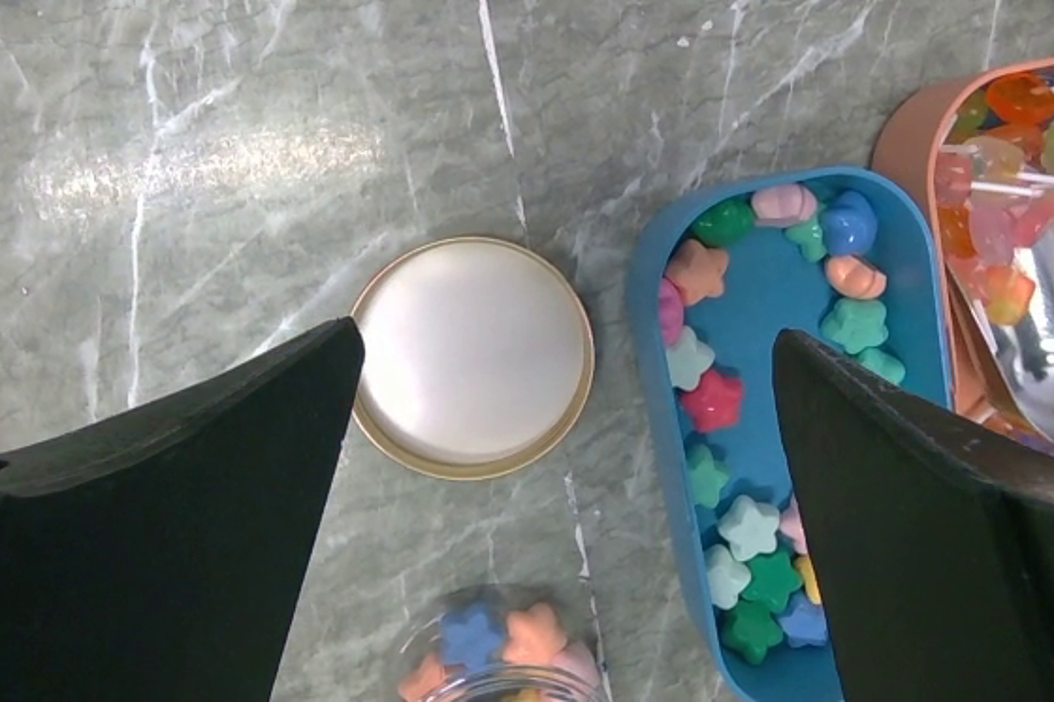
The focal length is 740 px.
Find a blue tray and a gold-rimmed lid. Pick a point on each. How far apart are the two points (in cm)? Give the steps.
Blue tray: pixel (776, 292), depth ≈ 27.8 cm
Gold-rimmed lid: pixel (479, 343), depth ≈ 26.1 cm
Difference across the image ≈ 11.1 cm
Depth difference = 27.8 - 26.1 = 1.7 cm
Distance = sqrt(difference across the image^2 + depth difference^2) = sqrt(11.1^2 + 1.7^2) = 11.2 cm
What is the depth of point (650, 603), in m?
0.287
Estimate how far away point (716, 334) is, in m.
0.274
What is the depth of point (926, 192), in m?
0.246
